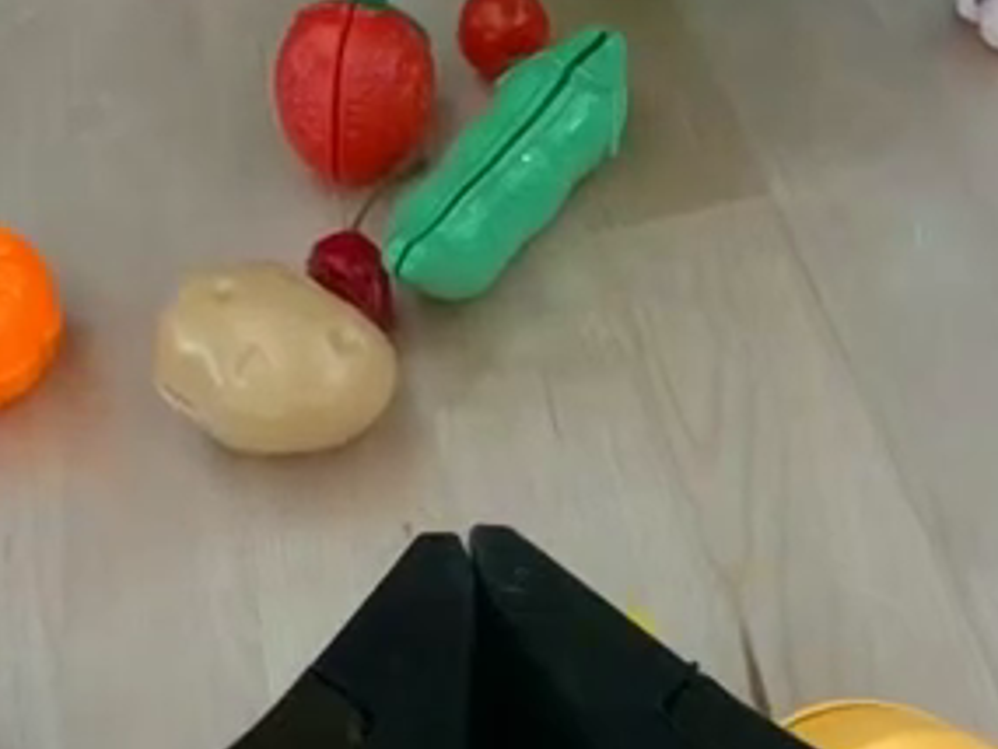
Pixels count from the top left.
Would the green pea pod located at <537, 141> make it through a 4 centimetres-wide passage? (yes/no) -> Yes
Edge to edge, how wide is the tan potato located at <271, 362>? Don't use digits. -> Five centimetres
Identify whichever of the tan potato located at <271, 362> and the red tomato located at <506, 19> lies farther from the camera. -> The red tomato
